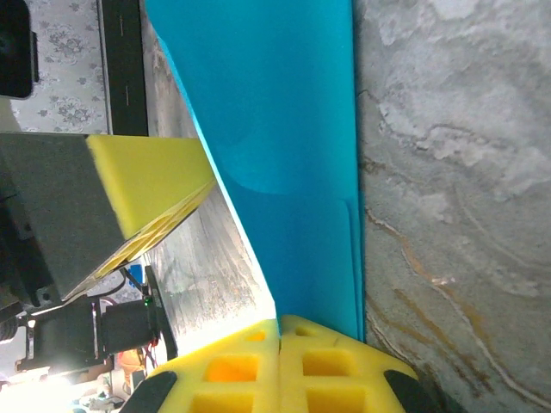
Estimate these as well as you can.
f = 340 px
Q1. Break down the path from the hand to the sheet located at <283, 129> into its three gripper-frame parts.
A1. You'd move 1 mm to the right, 55 mm up and 9 mm forward.

